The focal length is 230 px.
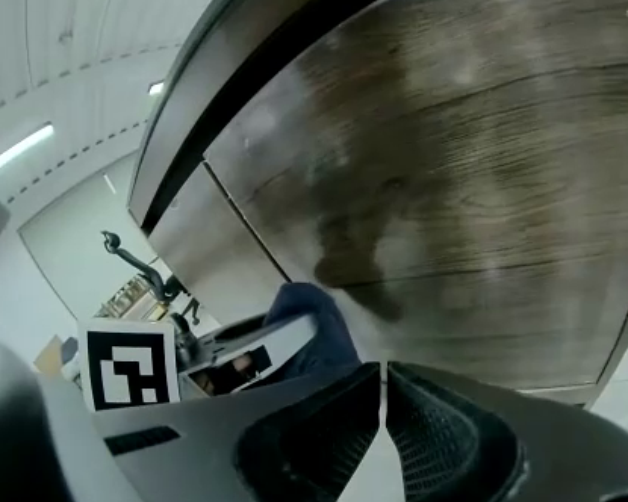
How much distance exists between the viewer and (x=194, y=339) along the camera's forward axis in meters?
0.201

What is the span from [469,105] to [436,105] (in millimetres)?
20

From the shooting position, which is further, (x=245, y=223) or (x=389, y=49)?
(x=245, y=223)

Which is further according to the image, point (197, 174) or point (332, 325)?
point (197, 174)

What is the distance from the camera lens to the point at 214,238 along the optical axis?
33.4cm

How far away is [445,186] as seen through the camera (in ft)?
0.435

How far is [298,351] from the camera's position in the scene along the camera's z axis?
0.199m

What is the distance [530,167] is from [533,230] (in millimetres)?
47

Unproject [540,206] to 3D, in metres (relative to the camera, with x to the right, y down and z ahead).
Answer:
(0.142, -0.031, 0.099)

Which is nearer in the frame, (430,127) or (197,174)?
(430,127)

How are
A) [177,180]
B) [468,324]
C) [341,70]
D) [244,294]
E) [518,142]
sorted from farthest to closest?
1. [244,294]
2. [177,180]
3. [468,324]
4. [341,70]
5. [518,142]

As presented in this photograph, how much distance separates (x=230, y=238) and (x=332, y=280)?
0.149 meters

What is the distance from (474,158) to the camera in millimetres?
111

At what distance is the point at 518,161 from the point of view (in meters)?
0.095

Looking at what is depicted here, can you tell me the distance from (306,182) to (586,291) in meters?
0.259

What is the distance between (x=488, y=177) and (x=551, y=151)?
0.141ft

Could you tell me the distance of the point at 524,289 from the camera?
136 mm

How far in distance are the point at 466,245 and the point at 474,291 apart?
5.0 centimetres

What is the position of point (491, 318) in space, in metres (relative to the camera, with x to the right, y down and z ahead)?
(0.166, 0.067, 0.172)

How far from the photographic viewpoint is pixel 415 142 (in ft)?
0.418

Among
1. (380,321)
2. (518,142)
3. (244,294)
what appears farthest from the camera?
(244,294)

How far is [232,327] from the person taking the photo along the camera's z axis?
235 mm

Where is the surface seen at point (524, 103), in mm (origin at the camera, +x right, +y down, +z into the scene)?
(107, -84, 77)
